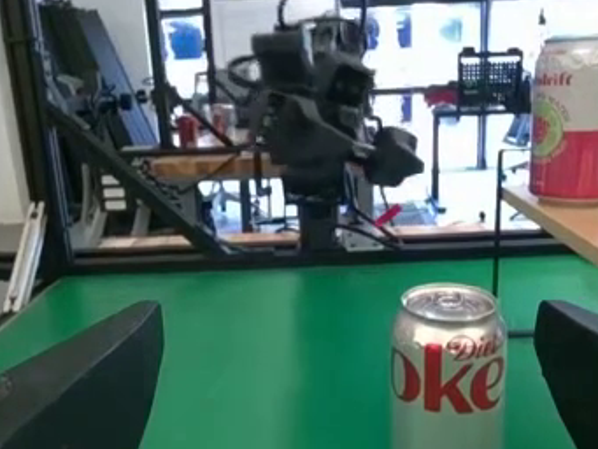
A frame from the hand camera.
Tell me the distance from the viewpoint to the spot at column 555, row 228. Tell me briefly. The distance between the lens and the spot at column 555, row 228 is 39.8 cm.
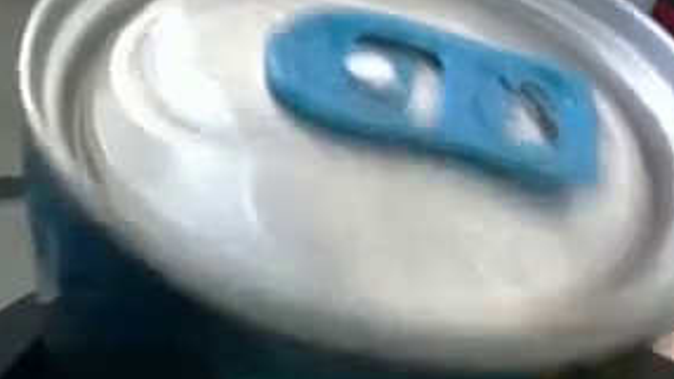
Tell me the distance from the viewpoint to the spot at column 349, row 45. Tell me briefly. The distance between the lens and the spot at column 349, row 45 is 7.4 cm.
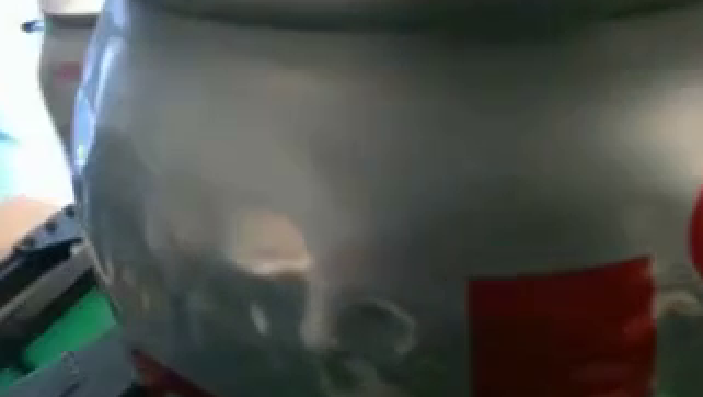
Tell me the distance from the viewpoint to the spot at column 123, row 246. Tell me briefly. The distance between the lens and the spot at column 123, row 246 is 6.2 cm.
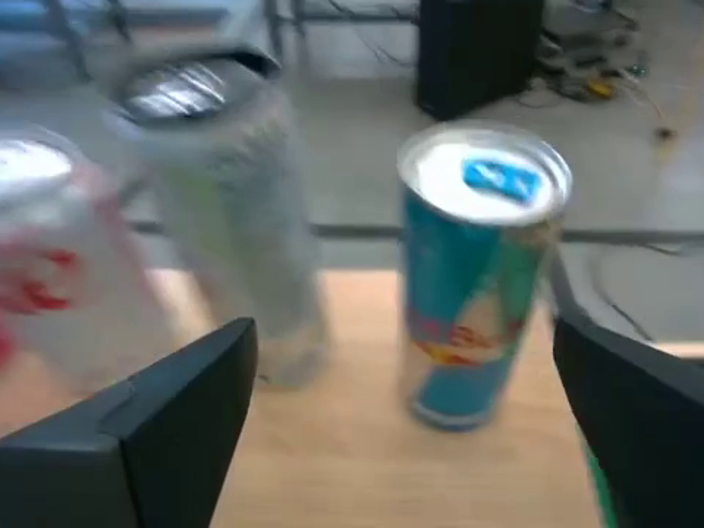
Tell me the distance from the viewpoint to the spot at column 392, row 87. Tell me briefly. The distance between the lens and the spot at column 392, row 87 is 263.4 cm.
